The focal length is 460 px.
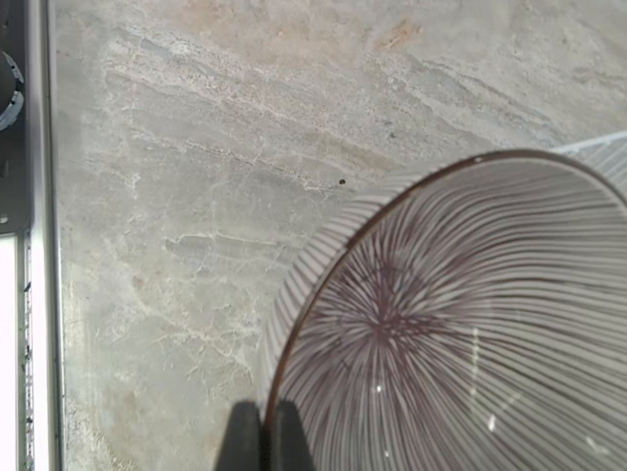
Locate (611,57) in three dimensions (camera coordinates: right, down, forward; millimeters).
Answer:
(305, -176, 493)

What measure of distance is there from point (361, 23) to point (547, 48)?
7.79 inches

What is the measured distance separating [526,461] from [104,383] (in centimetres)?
25.3

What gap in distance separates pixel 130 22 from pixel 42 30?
68 mm

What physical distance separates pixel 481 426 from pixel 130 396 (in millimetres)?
235

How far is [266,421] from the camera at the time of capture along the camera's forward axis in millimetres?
93

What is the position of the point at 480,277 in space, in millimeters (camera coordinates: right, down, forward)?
(47, 10, 144)

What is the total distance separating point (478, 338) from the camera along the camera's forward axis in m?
0.150

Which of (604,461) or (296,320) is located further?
(604,461)

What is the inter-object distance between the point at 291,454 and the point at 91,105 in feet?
1.072

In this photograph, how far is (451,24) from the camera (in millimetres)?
444

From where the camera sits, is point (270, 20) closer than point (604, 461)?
No

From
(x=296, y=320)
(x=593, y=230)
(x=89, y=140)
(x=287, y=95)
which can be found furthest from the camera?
(x=287, y=95)

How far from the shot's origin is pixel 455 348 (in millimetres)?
150

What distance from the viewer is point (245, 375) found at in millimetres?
330

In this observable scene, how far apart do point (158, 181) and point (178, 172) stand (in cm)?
1.6

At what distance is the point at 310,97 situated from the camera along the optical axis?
385 mm

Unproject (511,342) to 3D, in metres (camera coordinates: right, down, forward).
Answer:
(0.057, 0.028, 0.150)

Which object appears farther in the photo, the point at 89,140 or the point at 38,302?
the point at 89,140

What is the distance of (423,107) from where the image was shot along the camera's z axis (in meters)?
0.415

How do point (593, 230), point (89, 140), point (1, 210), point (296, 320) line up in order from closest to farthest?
point (296, 320), point (593, 230), point (1, 210), point (89, 140)

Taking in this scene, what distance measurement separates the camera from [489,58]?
1.472 feet

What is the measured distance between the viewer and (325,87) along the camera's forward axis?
391 millimetres
